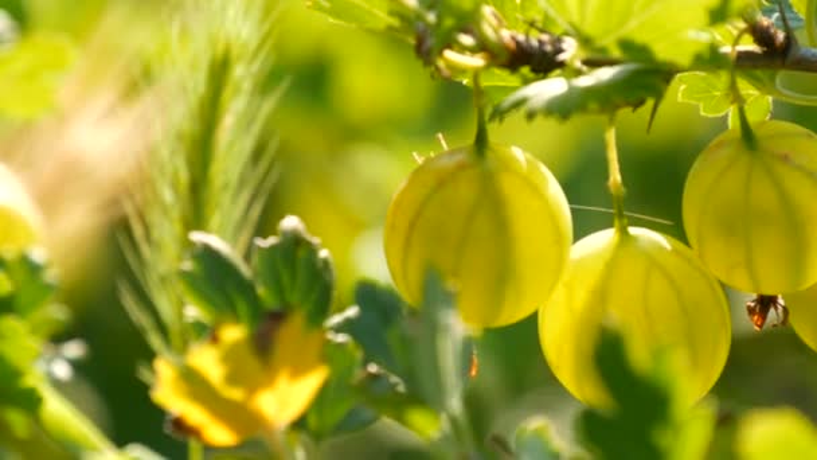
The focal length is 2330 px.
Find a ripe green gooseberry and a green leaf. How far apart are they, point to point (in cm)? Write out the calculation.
Ripe green gooseberry: at (637, 311), depth ≈ 21.2 cm
Green leaf: at (589, 92), depth ≈ 19.7 cm
Difference across the image ≈ 2.0 cm
Depth difference = 21.2 - 19.7 = 1.5 cm
Distance = √(difference across the image² + depth difference²) = √(2.0² + 1.5²) = 2.5 cm
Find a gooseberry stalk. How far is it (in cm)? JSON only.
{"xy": [739, 100], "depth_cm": 21.2}
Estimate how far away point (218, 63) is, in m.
0.268
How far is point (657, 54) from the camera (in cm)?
20.0
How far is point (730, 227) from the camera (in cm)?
21.2
